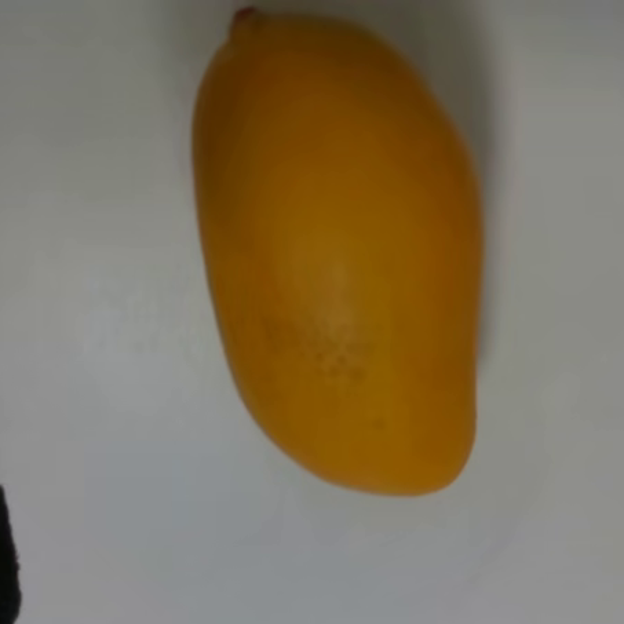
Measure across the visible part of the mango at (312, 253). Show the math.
Real span ≈ 6.1 cm
Edge pixels: (204, 253), (481, 253)
Apparent span = 481 - 204 = 277 px
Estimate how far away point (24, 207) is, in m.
0.214
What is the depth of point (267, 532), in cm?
26.0
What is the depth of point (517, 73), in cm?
20.9
